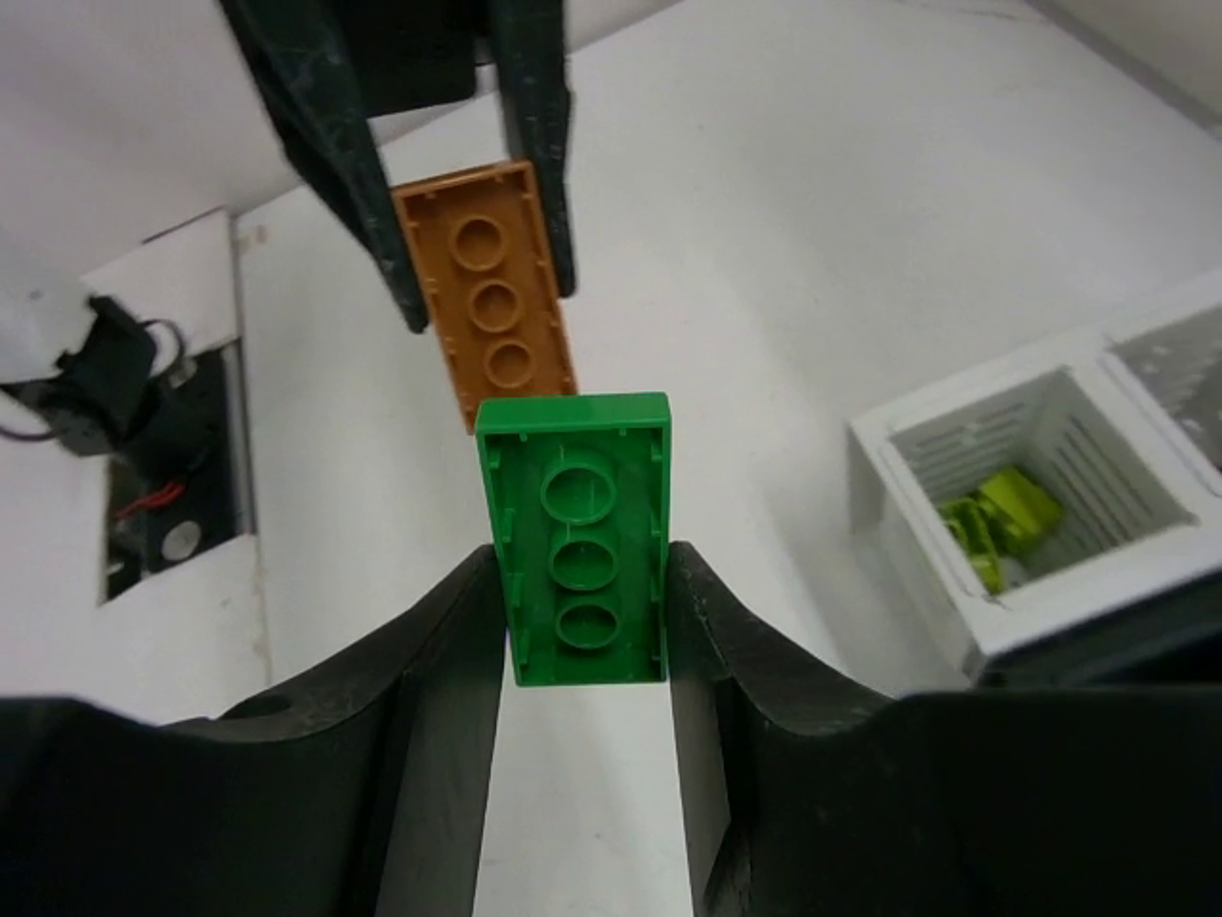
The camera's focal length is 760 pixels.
### Sorting the small green plastic brick at (579, 463) and the orange-brown brick at (472, 224) by pixel row counted from the top, largest first, which ends up first in the list: the orange-brown brick at (472, 224) or the small green plastic brick at (579, 463)?
the small green plastic brick

### Sweeping upward from the bottom border of the picture, would the small green plastic brick at (579, 463) be reached before the orange-brown brick at (472, 224)?
yes

